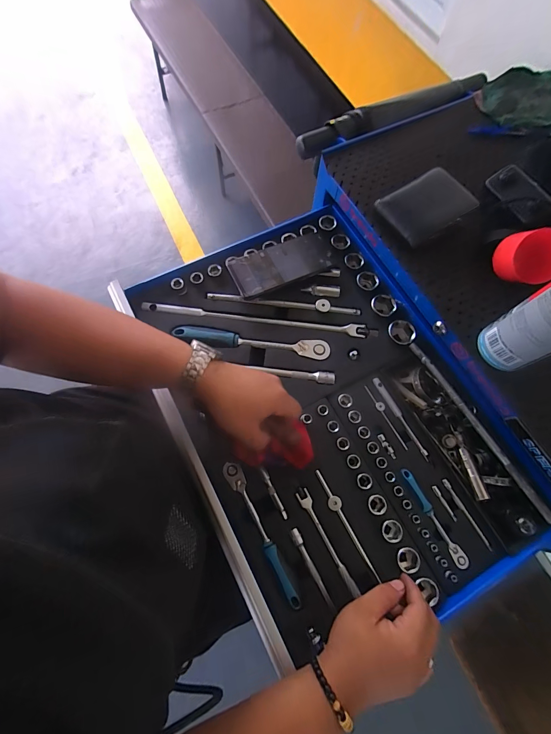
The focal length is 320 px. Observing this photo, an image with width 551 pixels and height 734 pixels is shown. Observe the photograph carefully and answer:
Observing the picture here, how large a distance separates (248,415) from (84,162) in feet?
6.843

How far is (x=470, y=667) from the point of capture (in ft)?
3.662

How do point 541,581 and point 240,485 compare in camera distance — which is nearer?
point 240,485

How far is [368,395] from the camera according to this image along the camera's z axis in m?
0.475

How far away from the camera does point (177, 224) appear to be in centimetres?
174.2

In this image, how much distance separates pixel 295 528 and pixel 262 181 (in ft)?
5.184

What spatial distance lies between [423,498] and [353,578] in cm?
13.5

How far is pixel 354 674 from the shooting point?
0.992 ft

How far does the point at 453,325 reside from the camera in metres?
0.438

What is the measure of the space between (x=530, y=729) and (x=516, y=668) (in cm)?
14.6

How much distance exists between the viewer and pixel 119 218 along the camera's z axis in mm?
1661

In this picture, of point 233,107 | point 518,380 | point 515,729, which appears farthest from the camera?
point 233,107

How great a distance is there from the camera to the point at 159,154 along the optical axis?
1.807 meters

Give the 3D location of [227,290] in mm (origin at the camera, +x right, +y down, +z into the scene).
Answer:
(-77, -124, 521)

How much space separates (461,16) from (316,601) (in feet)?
3.845

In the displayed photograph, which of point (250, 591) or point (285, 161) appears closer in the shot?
point (250, 591)

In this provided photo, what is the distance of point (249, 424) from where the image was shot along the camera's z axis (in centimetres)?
36.5

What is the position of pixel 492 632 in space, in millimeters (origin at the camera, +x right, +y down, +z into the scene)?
(764, 936, 1140)

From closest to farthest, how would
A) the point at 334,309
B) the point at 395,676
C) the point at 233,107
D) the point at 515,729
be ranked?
1. the point at 395,676
2. the point at 334,309
3. the point at 515,729
4. the point at 233,107

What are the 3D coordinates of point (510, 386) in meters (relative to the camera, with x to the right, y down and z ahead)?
(0.300, 0.025, 0.413)

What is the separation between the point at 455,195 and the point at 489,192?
3.22 inches

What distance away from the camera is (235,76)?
1424mm

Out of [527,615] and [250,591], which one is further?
[527,615]
